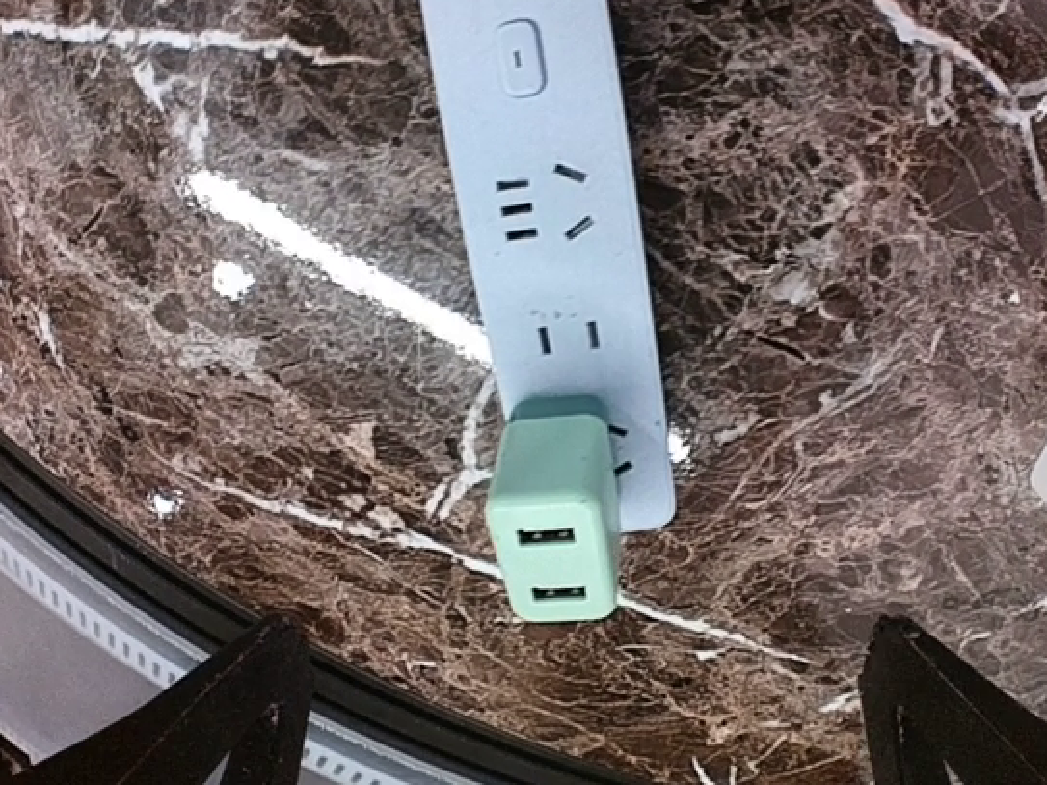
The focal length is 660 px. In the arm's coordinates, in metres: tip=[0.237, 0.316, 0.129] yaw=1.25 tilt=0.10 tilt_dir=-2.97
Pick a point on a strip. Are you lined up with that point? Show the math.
Strip: pixel (548, 191)
Where the gripper would land: (600, 490)
Error right in the image ~ -0.015 m
Error up in the image ~ 0.057 m
Image right, in the arm's axes = (cos(yaw), sin(yaw)) = (cos(1.25), sin(1.25)) = (0.315, 0.949)
Image up, in the arm's axes = (-sin(yaw), cos(yaw)) = (-0.949, 0.315)
Move = error right * image right + error up * image up = -0.015 * (0.315, 0.949) + 0.057 * (-0.949, 0.315) = (-0.059, 0.004) m
Goal = tip + move = (0.237, 0.316) + (-0.059, 0.004) = (0.178, 0.320) m
Length of the move = sqrt((-0.059)**2 + 0.004**2) = 0.059 m
Lined up (within 0.02 m)? 0.059 >= 0.02, so no
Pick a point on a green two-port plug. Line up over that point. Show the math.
Green two-port plug: pixel (554, 515)
Where the gripper would land: (600, 490)
Error right in the image ~ -0.010 m
Error up in the image ~ -0.003 m
Image right, in the arm's axes = (cos(yaw), sin(yaw)) = (cos(1.25), sin(1.25)) = (0.315, 0.949)
Image up, in the arm's axes = (-sin(yaw), cos(yaw)) = (-0.949, 0.315)
Move = error right * image right + error up * image up = -0.010 * (0.315, 0.949) + (-0.003) * (-0.949, 0.315) = (0.000, -0.010) m
Goal = tip + move = (0.237, 0.316) + (0.000, -0.010) = (0.237, 0.306) m
Length of the move = sqrt(0.000**2 + (-0.010)**2) = 0.010 m
Already lined up (within 0.02 m)? 0.010 < 0.02, so yes
